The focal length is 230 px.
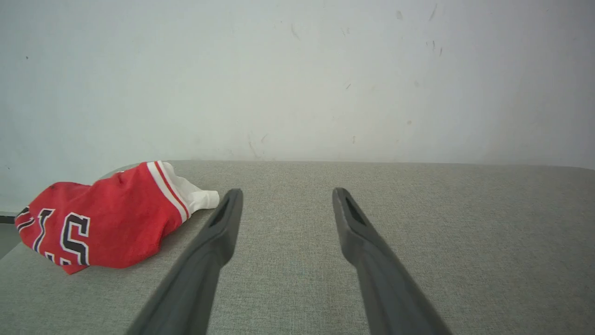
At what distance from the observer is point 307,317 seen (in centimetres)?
20.2

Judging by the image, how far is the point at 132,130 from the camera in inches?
23.92

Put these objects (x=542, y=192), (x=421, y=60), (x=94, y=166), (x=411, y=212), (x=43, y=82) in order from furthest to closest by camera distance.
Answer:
1. (x=94, y=166)
2. (x=43, y=82)
3. (x=421, y=60)
4. (x=542, y=192)
5. (x=411, y=212)

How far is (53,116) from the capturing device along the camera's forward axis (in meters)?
0.595

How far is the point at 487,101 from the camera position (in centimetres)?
50.6

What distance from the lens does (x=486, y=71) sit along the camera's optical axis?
47.4 centimetres

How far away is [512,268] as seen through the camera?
0.765 feet

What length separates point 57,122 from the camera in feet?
1.980

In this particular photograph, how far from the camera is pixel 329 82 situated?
0.510 metres

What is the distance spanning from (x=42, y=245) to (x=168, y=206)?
11.7 centimetres

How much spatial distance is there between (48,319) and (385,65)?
62.4 cm

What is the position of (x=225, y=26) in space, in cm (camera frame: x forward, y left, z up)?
(46.4, 14.4, 27.7)

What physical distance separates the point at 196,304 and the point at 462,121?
0.648m

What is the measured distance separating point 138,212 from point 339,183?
0.278 metres

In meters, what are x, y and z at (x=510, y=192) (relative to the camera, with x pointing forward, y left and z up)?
(0.357, -0.345, -0.048)

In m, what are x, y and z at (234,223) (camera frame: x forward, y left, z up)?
(0.086, 0.023, -0.023)

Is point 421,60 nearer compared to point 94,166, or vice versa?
point 421,60

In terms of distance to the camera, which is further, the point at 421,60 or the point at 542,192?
the point at 421,60

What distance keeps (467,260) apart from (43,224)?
17.18 inches

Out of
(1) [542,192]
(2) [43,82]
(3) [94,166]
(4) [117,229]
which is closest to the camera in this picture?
(4) [117,229]

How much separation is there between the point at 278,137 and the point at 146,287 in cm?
42.3

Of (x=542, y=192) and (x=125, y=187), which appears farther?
(x=542, y=192)

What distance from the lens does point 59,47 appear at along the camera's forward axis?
0.498 meters
